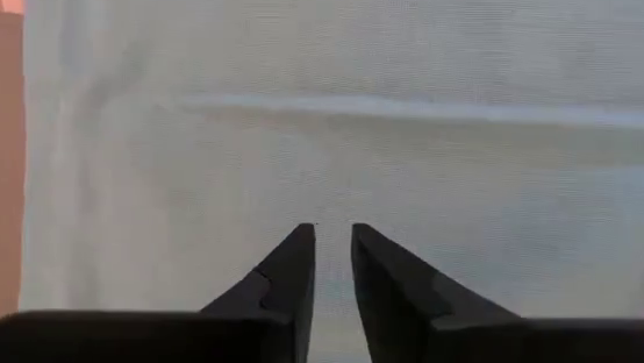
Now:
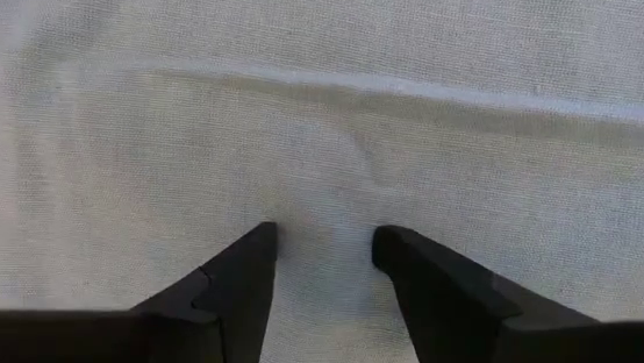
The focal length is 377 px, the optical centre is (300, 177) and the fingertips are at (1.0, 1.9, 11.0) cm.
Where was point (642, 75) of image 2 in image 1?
[558, 81]
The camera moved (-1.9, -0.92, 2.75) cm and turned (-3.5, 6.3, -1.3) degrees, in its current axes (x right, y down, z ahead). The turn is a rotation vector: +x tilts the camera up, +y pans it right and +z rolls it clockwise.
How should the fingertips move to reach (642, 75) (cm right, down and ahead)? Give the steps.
In image 1: (558, 81)
Lens distortion: small
With the camera's turn undone = (558, 81) rotated by (3.5, -6.3, 1.3) degrees = (507, 68)
Disparity in x = 507 - 642 = -135 px
Pixels from centre = 507 - 300 = 207 px
Depth = (focal length · move right - pixels from centre · move ahead) / disparity = (377 · (-1.9) - 207 · 2.75) / (-135) = (-716.3 - 569.25) / (-135) = -1285.55 / (-135) = 9.5 cm
Right of the camera = (x - centre x) · depth / focal length = (642 - 300) · 9.5 / 377 = 8.6 cm
Down from the camera = (y - centre y) · depth / focal length = (75 - 177) · 9.5 / 377 = -2.6 cm
Offset = (right, down, depth) - fingertips = (8.6, -2.6, 9.5) - (1.0, 1.9, 11.0) = (7.6, -4.5, -1.5) cm
If I closed now, would that point be between the fingertips? no
